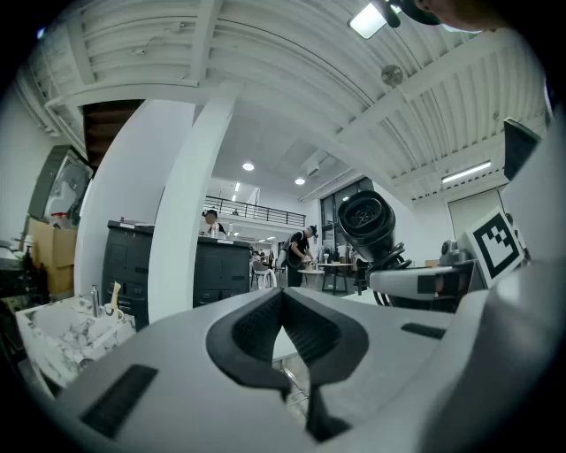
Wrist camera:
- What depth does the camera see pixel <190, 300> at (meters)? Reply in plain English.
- Pixel <190, 300> has a depth from the camera of 0.63 m.
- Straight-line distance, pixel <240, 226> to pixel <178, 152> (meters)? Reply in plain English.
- Pixel <178, 152> lies at a distance from pixel <240, 226> of about 4.43 m.
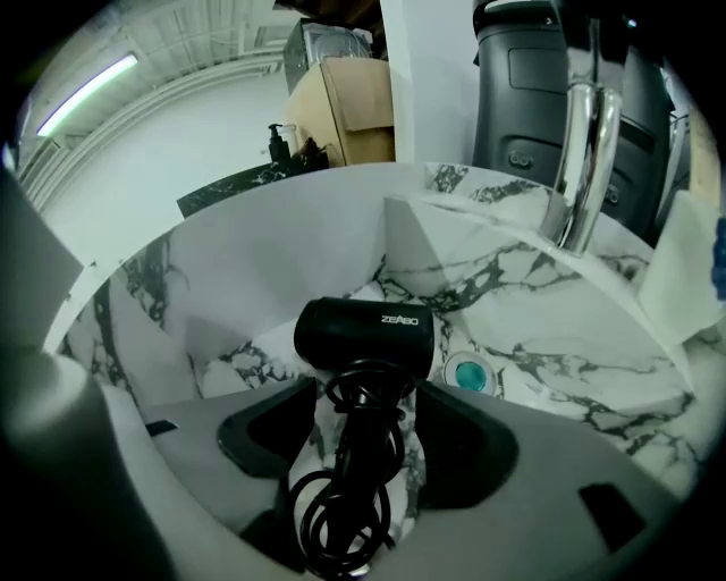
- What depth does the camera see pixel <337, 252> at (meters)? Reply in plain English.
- Pixel <337, 252> has a depth from the camera of 0.22 m.
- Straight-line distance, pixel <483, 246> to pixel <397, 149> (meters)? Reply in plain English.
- Pixel <397, 149> lies at a distance from pixel <483, 246> of about 0.57 m.
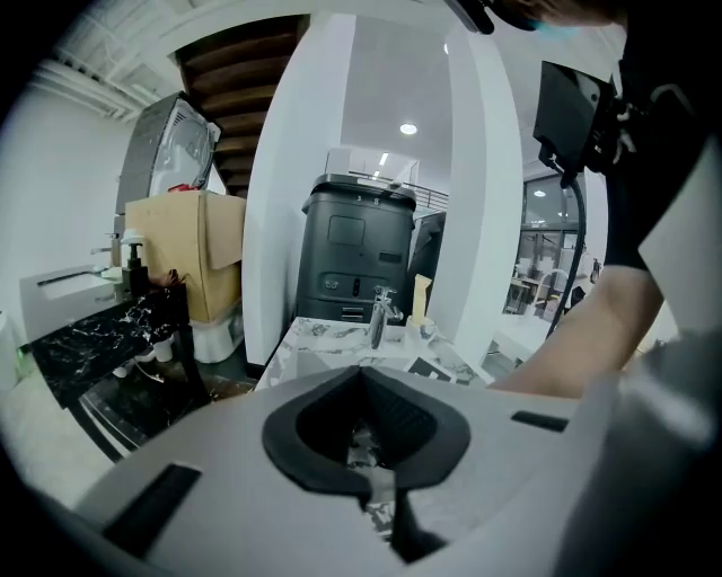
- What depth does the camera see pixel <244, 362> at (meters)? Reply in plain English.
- Pixel <244, 362> has a depth from the camera of 0.86 m.
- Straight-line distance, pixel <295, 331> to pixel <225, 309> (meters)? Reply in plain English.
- Pixel <225, 309> lies at a distance from pixel <295, 331> of about 0.45 m.
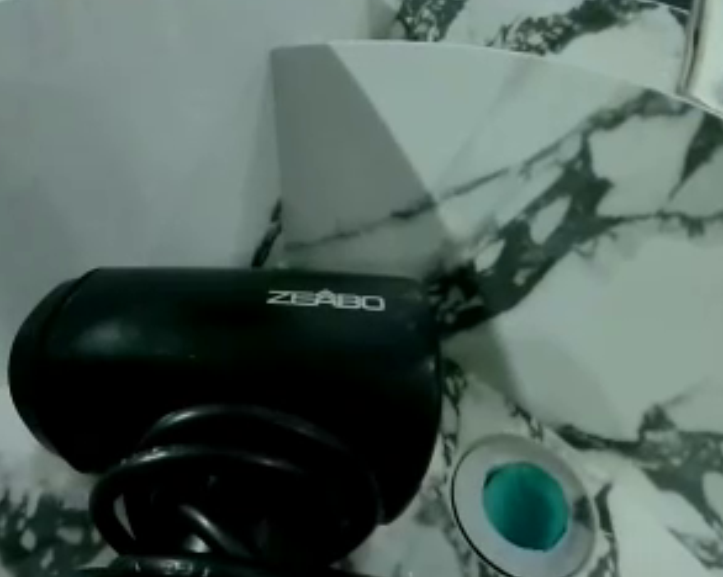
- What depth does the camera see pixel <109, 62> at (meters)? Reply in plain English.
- Pixel <109, 62> has a depth from the camera of 0.14 m.
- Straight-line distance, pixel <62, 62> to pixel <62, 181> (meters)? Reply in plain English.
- Pixel <62, 181> lies at a distance from pixel <62, 62> of about 0.06 m.
